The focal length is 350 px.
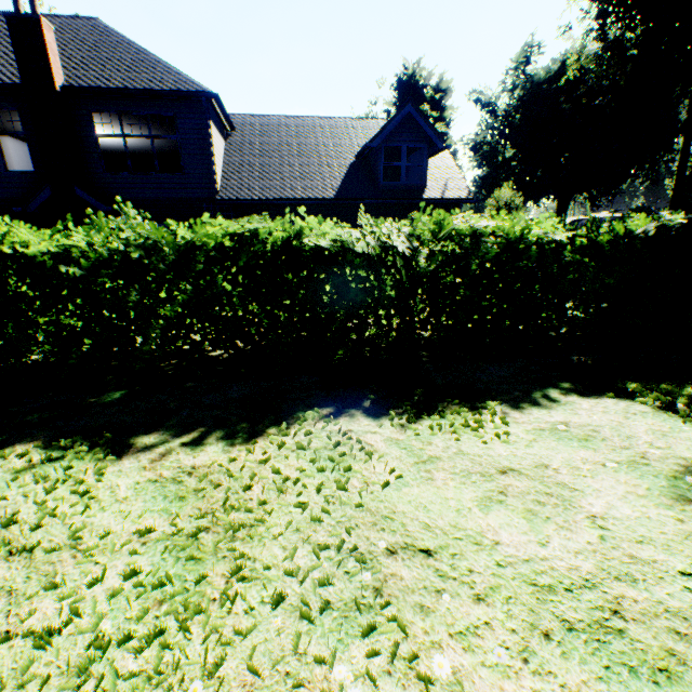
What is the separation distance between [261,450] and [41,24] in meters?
15.8

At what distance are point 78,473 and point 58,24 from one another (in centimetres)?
2075

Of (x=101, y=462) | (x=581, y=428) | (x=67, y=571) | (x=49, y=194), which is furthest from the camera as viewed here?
(x=49, y=194)

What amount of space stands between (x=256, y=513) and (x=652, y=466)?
11.8ft

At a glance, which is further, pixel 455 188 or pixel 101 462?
pixel 455 188

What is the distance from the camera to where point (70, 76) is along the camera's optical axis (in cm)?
1199

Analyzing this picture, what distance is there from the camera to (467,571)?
222cm

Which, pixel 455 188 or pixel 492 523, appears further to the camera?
pixel 455 188

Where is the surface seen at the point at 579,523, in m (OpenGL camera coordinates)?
(1.73, -1.32, -2.57)

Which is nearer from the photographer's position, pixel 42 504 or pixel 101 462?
pixel 42 504

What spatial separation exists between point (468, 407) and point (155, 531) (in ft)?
11.6

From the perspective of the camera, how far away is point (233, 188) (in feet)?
45.0

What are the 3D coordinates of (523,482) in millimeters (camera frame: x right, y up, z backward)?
(1544, -1187, -3004)

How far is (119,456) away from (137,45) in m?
17.9

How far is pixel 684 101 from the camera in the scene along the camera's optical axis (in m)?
28.5

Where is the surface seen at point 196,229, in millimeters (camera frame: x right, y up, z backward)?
(-2181, 1693, -5039)

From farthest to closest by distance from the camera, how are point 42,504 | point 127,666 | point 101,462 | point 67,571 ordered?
point 101,462, point 42,504, point 67,571, point 127,666

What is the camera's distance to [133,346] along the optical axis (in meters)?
4.90

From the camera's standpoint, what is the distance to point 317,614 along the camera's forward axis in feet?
6.68

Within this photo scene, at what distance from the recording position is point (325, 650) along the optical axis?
1.86 meters

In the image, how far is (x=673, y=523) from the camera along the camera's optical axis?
2.55 metres

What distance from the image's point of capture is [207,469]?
11.0 feet

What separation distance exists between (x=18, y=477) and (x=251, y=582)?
2.63 meters
